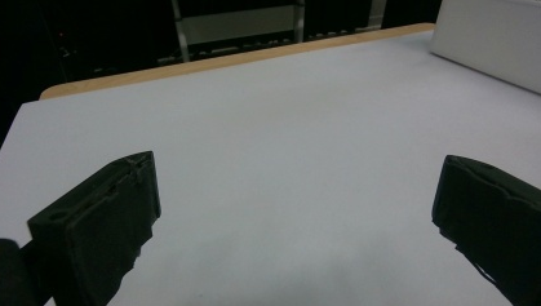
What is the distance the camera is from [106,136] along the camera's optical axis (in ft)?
0.922

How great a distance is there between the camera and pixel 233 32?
1.712 meters

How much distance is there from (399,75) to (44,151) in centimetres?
42.6

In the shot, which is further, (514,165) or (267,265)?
(514,165)

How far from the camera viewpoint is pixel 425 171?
237 millimetres

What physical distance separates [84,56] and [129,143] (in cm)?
186.5

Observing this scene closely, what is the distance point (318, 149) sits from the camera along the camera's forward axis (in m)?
0.262

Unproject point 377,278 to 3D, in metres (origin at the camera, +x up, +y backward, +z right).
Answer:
(-0.074, -0.165, 0.064)

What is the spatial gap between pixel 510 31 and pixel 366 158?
0.904ft

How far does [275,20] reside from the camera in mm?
1767

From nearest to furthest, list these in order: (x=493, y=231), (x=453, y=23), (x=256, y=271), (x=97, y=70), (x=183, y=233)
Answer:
(x=493, y=231) < (x=256, y=271) < (x=183, y=233) < (x=453, y=23) < (x=97, y=70)

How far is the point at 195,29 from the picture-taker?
1606mm

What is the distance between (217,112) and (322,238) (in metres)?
0.187

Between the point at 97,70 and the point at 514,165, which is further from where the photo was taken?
the point at 97,70

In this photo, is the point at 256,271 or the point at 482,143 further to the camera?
the point at 482,143

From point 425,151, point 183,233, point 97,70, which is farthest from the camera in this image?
point 97,70

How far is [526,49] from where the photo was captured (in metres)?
0.335

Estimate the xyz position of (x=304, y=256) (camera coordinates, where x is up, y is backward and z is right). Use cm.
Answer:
(-6.5, -17.7, 2.1)

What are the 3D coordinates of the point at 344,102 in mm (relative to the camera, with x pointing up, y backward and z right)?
(59, -330, 86)

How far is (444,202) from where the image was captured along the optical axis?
8.4cm

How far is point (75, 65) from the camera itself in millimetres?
1425

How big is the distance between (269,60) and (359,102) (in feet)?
0.570
